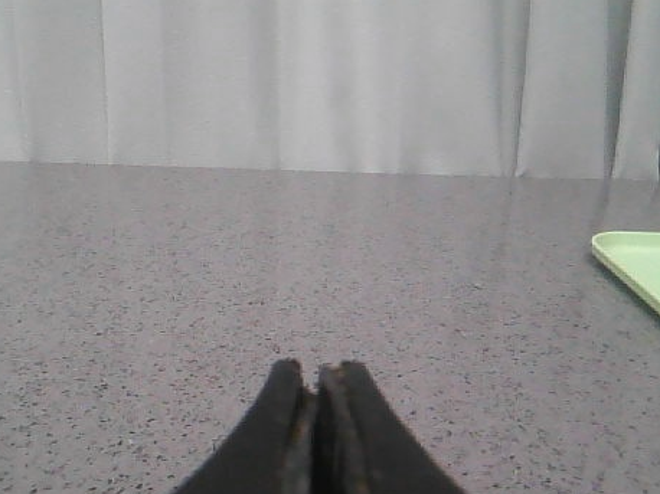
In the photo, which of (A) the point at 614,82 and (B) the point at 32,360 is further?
(A) the point at 614,82

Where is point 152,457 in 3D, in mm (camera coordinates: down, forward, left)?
(82, 277, 70)

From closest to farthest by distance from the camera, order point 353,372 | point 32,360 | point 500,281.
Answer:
point 353,372 < point 32,360 < point 500,281

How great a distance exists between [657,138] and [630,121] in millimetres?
40

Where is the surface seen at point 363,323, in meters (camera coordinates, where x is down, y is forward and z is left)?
(0.043, 0.401, -0.019)

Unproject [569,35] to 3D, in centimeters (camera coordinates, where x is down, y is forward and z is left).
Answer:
(-21.6, 72.8, -24.5)

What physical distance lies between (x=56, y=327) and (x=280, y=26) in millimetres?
447

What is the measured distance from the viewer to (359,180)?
0.739 m

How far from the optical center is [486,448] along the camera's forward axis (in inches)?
11.44

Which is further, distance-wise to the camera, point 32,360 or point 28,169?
point 28,169

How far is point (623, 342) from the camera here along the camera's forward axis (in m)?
0.390

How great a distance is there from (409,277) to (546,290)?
0.088 m

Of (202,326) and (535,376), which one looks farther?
(202,326)

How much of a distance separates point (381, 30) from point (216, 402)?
51.8 cm

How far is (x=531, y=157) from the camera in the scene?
773 mm

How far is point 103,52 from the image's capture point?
728 millimetres

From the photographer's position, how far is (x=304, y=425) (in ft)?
0.325

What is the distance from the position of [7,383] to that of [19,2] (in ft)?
1.699

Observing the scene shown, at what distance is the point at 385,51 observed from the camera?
73.7 centimetres

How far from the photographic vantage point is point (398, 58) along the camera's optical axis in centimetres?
74.0

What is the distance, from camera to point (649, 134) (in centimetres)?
77.2

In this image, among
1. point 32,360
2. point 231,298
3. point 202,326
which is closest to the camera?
point 32,360

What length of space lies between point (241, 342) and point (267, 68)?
43.7cm
